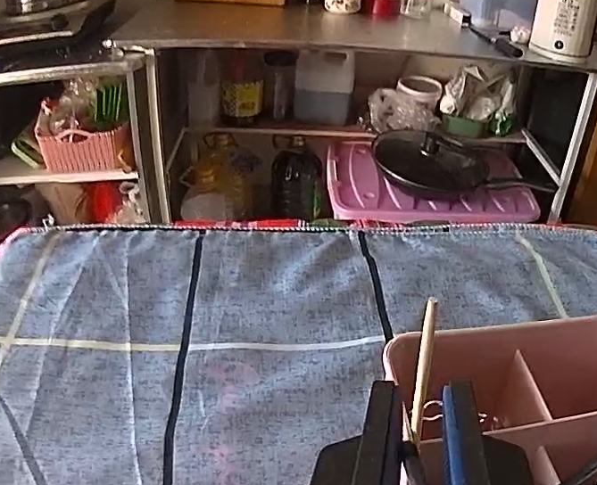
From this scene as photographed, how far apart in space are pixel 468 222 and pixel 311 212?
521mm

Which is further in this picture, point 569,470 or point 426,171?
point 426,171

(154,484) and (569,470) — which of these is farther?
(154,484)

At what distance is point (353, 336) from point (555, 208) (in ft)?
3.616

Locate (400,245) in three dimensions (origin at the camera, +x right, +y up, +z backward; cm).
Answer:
(9.9, -0.3, -52.9)

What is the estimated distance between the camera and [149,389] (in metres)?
0.389

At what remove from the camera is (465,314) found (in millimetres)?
455

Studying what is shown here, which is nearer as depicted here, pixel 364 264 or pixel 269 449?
pixel 269 449

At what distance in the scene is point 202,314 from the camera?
1.491ft

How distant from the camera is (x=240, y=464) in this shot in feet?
1.105

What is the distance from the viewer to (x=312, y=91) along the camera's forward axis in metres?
1.460

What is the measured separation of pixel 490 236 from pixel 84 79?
1.007m

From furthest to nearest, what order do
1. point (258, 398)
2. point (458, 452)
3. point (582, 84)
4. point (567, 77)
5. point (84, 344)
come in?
point (567, 77) > point (582, 84) > point (84, 344) > point (258, 398) > point (458, 452)

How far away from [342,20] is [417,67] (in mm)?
381

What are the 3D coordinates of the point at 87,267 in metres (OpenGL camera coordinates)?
(-0.201, -0.022, -0.493)

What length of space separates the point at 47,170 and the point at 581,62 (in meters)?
1.263

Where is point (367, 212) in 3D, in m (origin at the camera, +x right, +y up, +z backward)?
(0.163, 0.071, -1.303)

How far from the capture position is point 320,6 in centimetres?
137.3

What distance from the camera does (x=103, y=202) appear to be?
148.8cm

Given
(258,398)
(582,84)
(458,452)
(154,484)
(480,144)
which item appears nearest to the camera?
(458,452)

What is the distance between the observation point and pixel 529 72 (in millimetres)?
1475

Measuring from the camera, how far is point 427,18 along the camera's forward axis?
133.8 cm

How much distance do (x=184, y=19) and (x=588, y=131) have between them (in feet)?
3.592
